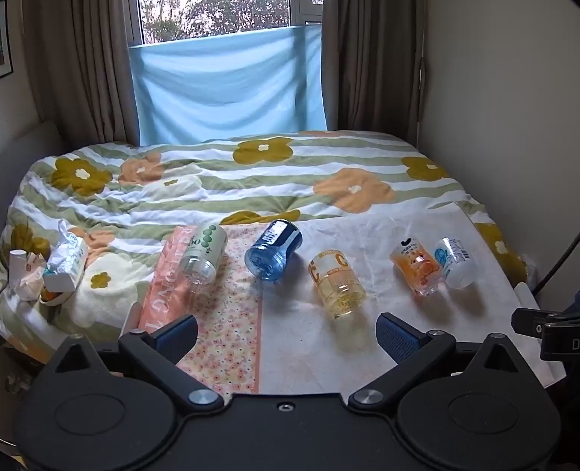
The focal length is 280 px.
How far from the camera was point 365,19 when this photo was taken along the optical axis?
1.082 m

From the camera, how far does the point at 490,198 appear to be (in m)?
0.956

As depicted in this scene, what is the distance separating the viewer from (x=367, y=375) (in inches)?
12.35

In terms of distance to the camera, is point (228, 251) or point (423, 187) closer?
point (228, 251)

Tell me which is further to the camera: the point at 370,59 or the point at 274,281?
the point at 370,59

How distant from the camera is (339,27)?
45.34 inches

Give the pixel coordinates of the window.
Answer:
(216, 14)

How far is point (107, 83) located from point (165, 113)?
426mm

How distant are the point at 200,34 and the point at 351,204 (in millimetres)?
1277

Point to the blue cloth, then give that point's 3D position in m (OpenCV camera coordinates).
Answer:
[227,81], at (-0.349, -0.884, 1.402)

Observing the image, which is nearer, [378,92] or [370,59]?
[370,59]

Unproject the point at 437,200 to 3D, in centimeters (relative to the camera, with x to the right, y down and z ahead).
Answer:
(50.6, -12.8, 86.2)

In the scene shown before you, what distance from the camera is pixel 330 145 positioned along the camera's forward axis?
1.218 metres

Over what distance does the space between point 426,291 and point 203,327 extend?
0.335 meters

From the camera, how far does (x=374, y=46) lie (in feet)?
3.931

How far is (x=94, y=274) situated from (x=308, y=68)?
1476 mm

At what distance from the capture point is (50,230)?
2.467ft

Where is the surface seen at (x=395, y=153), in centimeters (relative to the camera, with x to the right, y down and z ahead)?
(48.9, -38.4, 119.9)

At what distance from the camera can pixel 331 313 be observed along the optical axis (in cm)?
37.6
